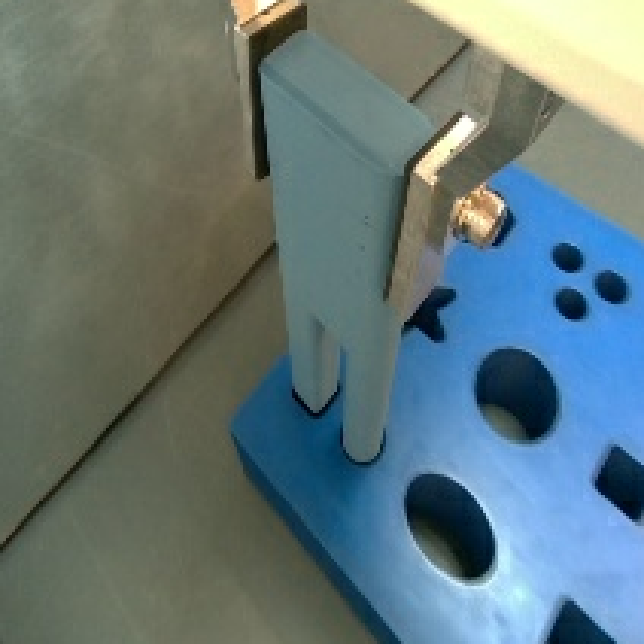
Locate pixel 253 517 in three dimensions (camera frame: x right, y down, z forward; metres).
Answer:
(-0.041, 0.087, 0.281)

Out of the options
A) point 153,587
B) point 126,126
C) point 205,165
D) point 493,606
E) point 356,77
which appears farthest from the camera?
point 205,165

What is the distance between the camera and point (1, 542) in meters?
0.28

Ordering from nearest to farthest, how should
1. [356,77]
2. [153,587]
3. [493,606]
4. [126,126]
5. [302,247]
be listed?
[356,77] < [302,247] < [493,606] < [153,587] < [126,126]

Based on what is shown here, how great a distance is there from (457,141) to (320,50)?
49 mm

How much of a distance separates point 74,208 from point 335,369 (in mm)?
184

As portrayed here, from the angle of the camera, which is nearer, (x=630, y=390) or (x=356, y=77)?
(x=356, y=77)

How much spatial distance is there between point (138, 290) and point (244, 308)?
2.98 inches

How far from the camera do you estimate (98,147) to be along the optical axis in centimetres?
29.7

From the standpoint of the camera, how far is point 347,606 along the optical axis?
10.14 inches

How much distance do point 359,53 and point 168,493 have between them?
317mm

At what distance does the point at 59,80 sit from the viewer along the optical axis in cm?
28.5

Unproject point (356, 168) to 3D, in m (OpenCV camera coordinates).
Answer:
(0.009, -0.031, 0.127)

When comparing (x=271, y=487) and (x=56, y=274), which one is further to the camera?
(x=56, y=274)

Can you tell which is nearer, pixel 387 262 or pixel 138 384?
pixel 387 262

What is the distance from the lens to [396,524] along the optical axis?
22.7cm

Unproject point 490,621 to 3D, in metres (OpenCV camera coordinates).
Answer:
(0.072, 0.096, 0.206)

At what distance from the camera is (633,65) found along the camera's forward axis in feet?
0.21

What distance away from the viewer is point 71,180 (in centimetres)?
29.0

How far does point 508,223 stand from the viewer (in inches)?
12.37

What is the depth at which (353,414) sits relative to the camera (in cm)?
21.2

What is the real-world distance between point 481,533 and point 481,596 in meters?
0.03

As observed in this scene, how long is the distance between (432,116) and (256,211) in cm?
18.8
